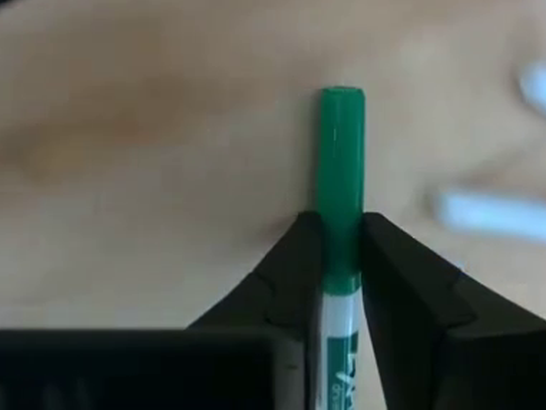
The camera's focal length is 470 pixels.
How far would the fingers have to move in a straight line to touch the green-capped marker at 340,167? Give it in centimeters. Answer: approximately 1.9 centimeters
